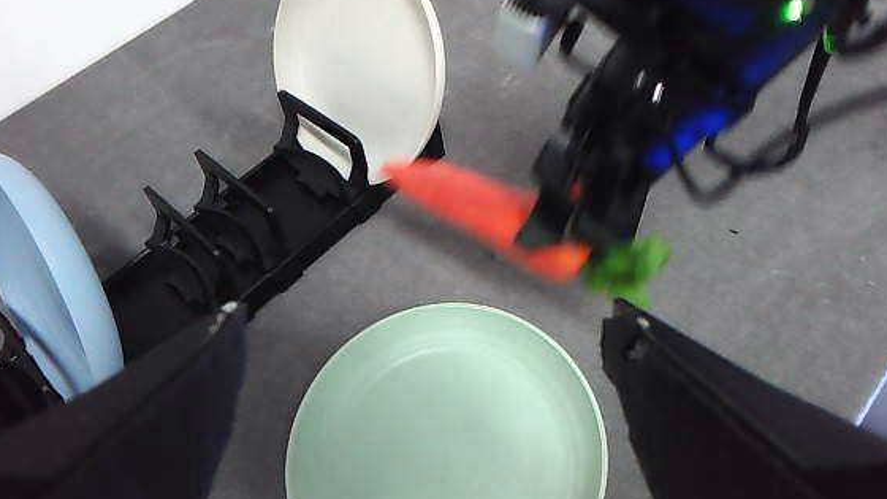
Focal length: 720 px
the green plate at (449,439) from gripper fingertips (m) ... 0.37
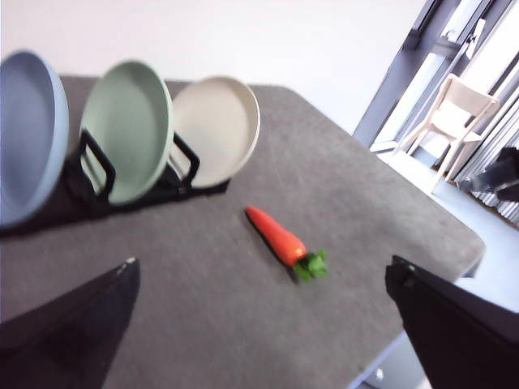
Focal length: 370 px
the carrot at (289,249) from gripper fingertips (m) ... 0.44
